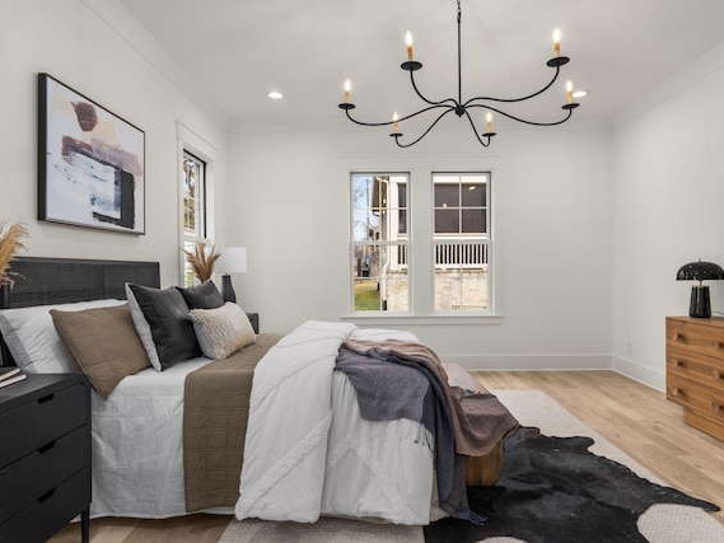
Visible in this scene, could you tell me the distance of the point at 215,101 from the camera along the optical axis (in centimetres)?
457

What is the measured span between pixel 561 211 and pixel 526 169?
625 millimetres

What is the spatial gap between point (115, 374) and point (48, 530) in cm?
65

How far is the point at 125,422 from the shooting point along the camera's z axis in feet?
6.83

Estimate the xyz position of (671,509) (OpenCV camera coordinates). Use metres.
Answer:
(1.46, 1.12, 2.13)

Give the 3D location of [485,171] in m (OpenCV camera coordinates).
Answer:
(1.42, -1.15, 5.23)

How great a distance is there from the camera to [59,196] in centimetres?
245

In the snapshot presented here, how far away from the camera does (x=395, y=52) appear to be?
3.51 metres

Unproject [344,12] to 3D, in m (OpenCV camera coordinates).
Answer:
(-0.11, -1.66, 2.96)

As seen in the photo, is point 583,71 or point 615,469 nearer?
point 615,469

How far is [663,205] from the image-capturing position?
417 cm

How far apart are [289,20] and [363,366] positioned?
2368 millimetres

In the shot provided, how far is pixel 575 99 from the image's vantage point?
458cm

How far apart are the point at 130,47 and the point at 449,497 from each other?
3369 millimetres

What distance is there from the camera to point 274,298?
5.25 metres

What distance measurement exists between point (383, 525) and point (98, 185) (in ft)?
7.99

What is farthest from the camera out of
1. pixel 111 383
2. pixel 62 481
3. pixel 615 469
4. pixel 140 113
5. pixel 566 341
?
pixel 566 341

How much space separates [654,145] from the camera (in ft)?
14.1

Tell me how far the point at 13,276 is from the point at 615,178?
5.40 meters

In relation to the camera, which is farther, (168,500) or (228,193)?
(228,193)

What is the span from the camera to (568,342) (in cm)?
515

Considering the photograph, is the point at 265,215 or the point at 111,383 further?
the point at 265,215

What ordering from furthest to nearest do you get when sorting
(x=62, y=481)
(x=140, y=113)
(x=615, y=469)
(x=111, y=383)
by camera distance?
(x=140, y=113)
(x=615, y=469)
(x=111, y=383)
(x=62, y=481)
